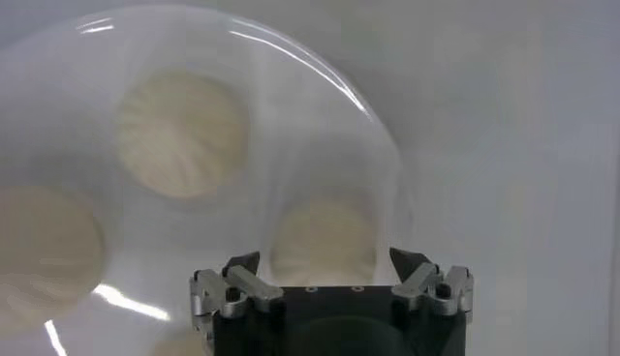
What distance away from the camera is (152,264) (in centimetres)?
21.8

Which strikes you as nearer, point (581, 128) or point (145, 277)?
point (145, 277)

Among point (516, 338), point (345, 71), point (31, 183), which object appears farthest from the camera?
point (516, 338)

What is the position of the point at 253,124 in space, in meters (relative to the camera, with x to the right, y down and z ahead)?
(-0.042, -0.043, 0.229)

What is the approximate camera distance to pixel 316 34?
9.99 inches

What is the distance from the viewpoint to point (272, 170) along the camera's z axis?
0.775ft

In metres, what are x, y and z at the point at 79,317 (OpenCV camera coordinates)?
(-0.152, 0.087, 0.206)

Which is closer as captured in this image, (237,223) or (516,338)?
(237,223)

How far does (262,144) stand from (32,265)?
0.163 m

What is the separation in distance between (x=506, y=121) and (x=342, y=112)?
16.9cm

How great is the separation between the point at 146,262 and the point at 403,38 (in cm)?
26.7

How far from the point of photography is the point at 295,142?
234mm

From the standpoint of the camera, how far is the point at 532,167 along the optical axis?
299 mm

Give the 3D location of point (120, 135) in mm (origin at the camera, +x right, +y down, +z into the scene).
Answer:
(-127, -32, 209)

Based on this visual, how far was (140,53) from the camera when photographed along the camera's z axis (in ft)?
0.665

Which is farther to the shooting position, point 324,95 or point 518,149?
point 518,149

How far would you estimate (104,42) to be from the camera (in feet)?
0.638

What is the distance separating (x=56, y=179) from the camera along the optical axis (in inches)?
7.94

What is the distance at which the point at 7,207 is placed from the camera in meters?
0.226

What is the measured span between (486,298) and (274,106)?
250mm

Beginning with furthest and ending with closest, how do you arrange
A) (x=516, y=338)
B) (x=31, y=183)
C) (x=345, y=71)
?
(x=516, y=338) → (x=345, y=71) → (x=31, y=183)

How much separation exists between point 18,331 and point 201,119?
0.173m

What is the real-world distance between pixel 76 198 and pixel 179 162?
0.226 feet
